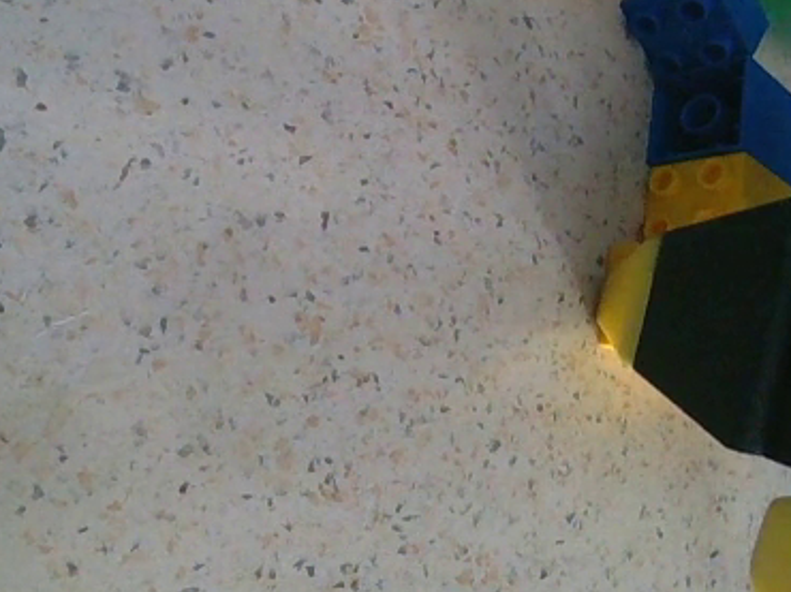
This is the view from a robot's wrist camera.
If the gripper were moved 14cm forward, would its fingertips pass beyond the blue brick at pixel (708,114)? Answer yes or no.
No
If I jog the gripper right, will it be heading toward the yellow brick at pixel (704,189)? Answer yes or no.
Yes
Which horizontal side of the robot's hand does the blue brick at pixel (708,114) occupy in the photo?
Right
